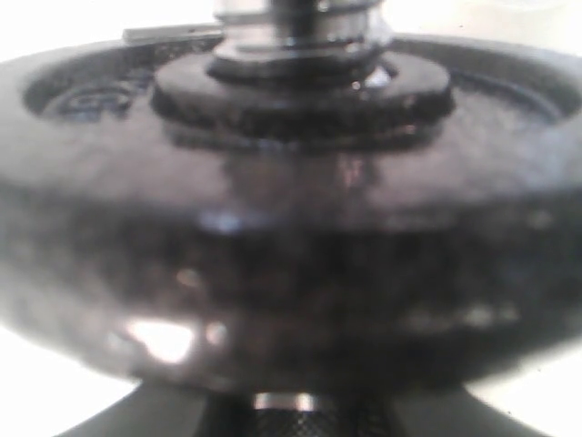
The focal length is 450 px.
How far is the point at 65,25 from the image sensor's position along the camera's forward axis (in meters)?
0.184

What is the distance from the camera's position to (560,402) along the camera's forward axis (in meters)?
0.181

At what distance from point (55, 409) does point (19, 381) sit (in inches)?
0.86

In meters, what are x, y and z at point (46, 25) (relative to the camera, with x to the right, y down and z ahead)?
(-0.099, -0.071, 0.185)

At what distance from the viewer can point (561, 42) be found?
0.186 meters

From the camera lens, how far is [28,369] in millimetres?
212

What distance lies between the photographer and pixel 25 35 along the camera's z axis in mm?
187

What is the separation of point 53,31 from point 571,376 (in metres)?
0.251

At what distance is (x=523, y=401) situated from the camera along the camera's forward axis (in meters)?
0.182

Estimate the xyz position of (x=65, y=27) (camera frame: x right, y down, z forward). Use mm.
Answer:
(-91, -69, 184)

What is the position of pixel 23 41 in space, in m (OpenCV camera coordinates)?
(-0.111, -0.065, 0.188)

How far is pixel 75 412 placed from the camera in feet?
0.688

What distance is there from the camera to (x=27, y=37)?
187 mm

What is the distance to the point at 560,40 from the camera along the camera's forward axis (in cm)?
18.6
